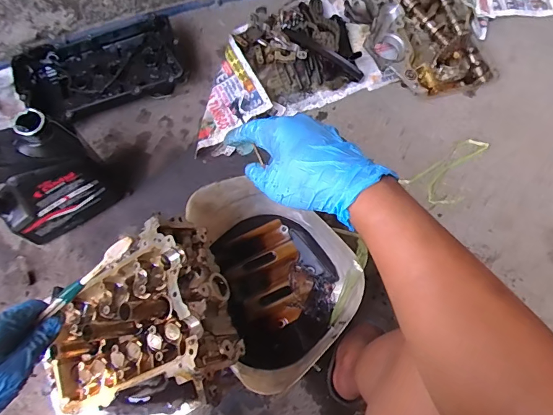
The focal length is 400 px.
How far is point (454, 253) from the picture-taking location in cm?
28.4

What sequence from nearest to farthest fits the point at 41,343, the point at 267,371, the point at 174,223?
the point at 41,343
the point at 174,223
the point at 267,371

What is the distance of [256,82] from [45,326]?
718mm

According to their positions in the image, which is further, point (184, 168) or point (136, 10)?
point (136, 10)

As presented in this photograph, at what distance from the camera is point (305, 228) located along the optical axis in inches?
32.42

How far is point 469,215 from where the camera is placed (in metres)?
0.864

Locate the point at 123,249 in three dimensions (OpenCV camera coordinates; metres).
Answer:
(-0.147, 0.040, 0.381)

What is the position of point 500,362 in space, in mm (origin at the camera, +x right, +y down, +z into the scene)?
(136, 94, 246)

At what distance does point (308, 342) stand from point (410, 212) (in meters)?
0.528

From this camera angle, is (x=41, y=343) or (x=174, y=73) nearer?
(x=41, y=343)

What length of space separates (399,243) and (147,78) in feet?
2.689

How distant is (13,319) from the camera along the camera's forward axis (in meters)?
0.339

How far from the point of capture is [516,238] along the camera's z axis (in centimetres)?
84.8

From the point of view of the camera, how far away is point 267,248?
814mm

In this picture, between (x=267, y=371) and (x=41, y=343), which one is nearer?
(x=41, y=343)

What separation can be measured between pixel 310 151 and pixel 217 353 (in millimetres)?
360

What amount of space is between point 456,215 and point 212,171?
54.7cm

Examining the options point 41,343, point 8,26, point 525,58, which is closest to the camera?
point 41,343

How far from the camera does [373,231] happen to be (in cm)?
29.9

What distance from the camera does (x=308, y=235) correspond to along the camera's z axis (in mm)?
843

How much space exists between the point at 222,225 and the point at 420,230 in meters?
0.568

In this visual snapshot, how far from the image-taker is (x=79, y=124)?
2.955ft

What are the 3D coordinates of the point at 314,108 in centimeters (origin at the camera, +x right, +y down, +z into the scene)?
(9.1, -23.6, 96.0)
